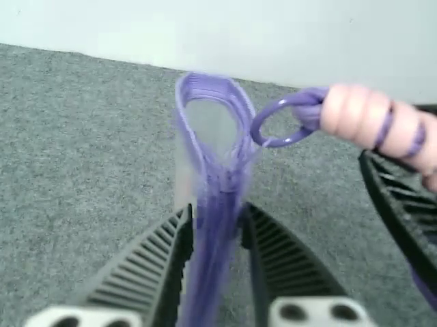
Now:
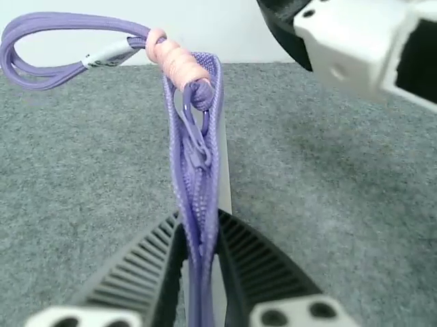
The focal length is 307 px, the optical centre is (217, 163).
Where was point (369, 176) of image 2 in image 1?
[340, 209]
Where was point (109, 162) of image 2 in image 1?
[95, 158]
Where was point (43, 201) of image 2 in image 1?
[22, 189]
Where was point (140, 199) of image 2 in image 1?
[120, 200]
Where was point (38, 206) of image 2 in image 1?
[16, 194]
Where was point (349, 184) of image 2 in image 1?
[321, 214]
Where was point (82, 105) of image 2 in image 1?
[74, 96]
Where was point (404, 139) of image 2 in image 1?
hidden
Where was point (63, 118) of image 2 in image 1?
[54, 106]
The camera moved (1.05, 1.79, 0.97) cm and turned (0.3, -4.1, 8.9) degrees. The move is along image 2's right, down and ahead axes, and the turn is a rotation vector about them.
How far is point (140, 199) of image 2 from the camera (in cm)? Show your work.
In image 1: (120, 200)
Lens distortion: small
With the camera's turn undone = (120, 200) rotated by (-0.3, 4.1, -8.9) degrees = (150, 214)
Parallax in y = 214 - 199 = 15 px
Pixels from centre = 214 - 163 = 51 px
Depth = (focal length · move down - pixels from centre · move ahead) / parallax = (307 · 1.79 - 51 · 0.97) / 15 = (549.53 - 49.47) / 15 = 500.06 / 15 = 33.3 cm
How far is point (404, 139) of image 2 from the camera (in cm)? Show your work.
In image 1: hidden, so can't triangulate
Depth ≈ 43.8 cm
